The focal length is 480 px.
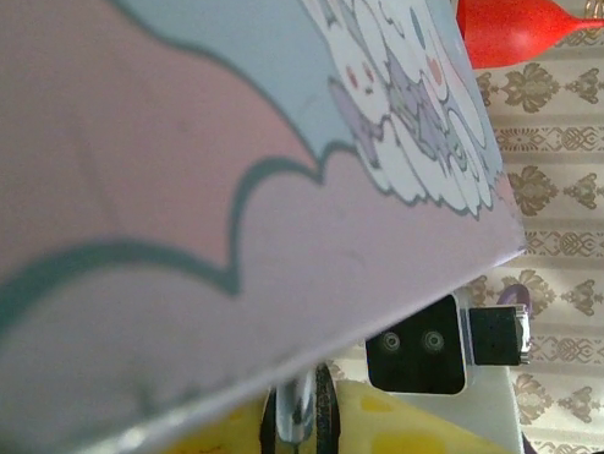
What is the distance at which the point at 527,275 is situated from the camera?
644mm

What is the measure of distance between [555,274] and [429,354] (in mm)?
535

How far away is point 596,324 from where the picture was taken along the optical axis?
0.63 metres

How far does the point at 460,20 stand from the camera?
1.635 ft

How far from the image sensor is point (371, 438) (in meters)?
0.07

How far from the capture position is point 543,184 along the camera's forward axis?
64.6 cm

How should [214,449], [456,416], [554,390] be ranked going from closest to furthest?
[214,449] → [456,416] → [554,390]

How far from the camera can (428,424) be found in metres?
0.07

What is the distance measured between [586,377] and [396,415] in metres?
0.68

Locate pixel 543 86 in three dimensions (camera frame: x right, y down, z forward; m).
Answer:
(0.328, -0.191, 0.652)

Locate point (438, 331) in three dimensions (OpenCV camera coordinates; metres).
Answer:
(0.053, 0.041, 0.186)

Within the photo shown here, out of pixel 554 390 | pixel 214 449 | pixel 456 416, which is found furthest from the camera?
pixel 554 390

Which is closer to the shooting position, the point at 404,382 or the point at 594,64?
the point at 404,382

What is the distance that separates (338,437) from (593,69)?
28.72 inches

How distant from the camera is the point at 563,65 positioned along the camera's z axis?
2.129ft

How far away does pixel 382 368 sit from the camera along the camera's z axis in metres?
0.20

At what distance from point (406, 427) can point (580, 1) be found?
29.83 inches

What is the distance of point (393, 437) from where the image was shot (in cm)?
7.1

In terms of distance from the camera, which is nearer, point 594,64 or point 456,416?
point 456,416

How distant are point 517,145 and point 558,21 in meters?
0.20

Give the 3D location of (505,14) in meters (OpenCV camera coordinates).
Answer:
(0.202, -0.211, 0.477)

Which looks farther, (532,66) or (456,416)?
(532,66)

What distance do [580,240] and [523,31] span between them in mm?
302
